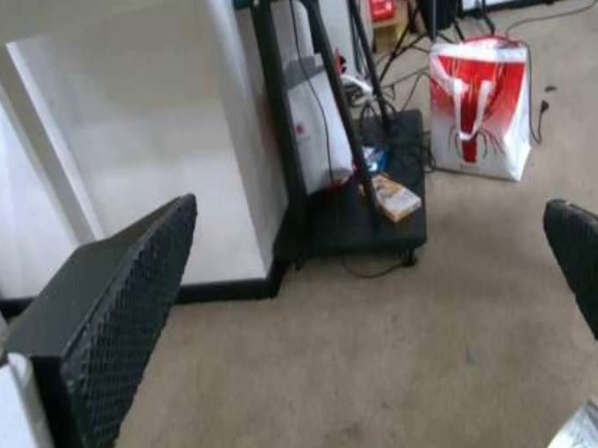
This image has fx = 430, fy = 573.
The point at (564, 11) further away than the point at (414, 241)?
yes
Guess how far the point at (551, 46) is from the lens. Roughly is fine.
1.9m
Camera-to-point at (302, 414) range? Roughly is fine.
0.9m
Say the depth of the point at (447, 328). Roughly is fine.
0.9m
